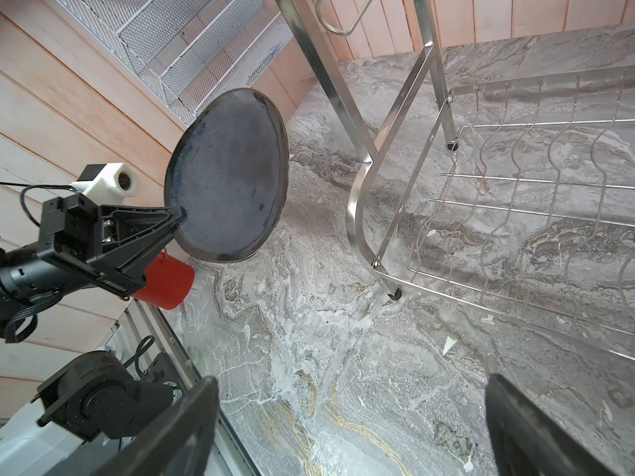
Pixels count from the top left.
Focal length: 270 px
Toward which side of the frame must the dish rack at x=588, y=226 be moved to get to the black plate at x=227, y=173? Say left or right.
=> left
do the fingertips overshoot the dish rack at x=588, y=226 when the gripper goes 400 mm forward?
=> Yes
